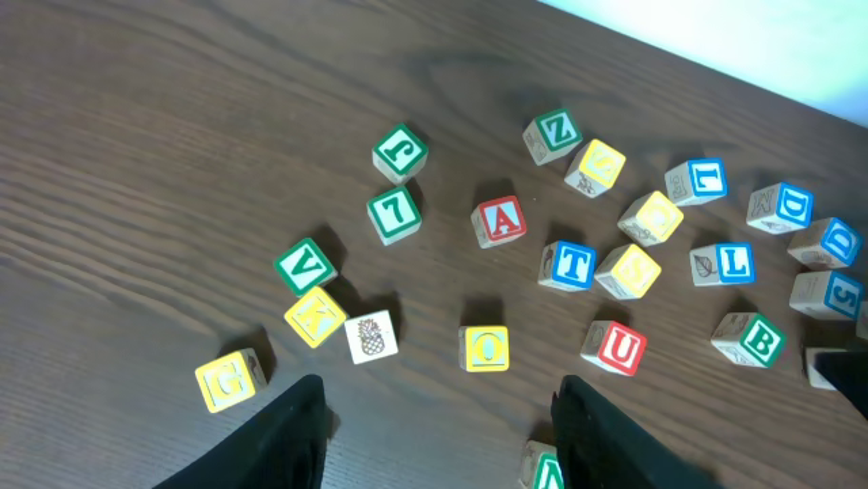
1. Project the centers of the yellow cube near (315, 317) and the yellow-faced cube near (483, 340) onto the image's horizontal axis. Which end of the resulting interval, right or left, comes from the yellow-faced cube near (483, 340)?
right
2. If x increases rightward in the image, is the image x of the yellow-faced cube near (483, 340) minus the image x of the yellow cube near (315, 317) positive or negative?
positive
